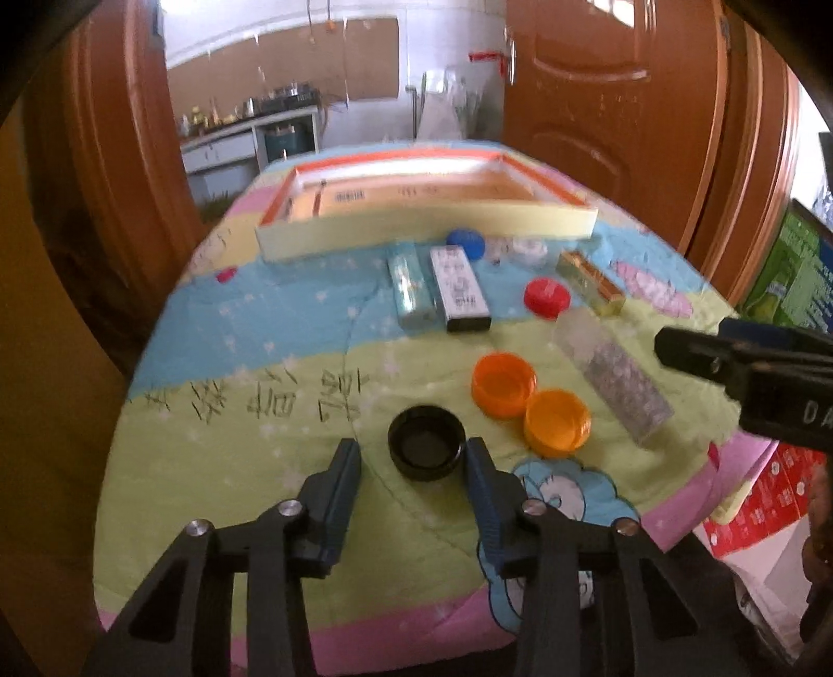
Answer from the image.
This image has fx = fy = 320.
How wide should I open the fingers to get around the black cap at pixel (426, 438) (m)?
I'd put it at 0.029 metres.

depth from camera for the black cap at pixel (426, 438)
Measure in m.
Roughly 0.126 metres from the viewpoint.

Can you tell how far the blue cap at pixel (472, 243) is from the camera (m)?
0.223 metres.

